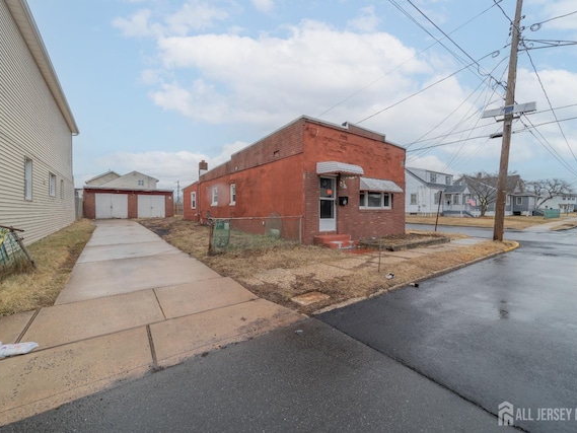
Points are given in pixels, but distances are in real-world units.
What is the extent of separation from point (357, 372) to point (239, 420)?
125 cm

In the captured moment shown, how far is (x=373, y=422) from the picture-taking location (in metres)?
2.14

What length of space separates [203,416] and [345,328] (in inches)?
86.1

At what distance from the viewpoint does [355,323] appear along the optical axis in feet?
13.0

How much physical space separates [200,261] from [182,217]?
25.6m

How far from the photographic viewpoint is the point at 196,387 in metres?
2.50

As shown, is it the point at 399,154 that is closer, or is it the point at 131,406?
the point at 131,406

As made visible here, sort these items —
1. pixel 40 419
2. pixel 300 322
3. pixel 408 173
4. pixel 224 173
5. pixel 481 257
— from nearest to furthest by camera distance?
pixel 40 419, pixel 300 322, pixel 481 257, pixel 224 173, pixel 408 173

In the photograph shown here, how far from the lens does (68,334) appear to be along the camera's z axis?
11.2 feet

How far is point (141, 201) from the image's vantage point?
29.8 meters

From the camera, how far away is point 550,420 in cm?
222

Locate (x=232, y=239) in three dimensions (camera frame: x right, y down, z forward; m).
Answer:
(-1.92, 0.80, 9.47)

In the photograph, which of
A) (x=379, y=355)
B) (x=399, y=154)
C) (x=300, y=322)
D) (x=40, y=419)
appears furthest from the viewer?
(x=399, y=154)

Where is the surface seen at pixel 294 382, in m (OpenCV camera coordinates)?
(0.05, 1.56, 2.61)

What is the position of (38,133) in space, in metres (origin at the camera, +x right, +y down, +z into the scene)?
(-9.95, -3.30, 10.76)

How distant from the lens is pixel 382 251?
32.8ft

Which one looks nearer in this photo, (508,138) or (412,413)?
(412,413)

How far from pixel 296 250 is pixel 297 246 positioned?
0.66 meters

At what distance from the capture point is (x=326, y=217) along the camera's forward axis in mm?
10968

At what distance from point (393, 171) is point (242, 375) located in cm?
1300

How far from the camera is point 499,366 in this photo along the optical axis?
2919 mm

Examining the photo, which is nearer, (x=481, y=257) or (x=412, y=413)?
(x=412, y=413)

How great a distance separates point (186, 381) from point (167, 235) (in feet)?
40.2
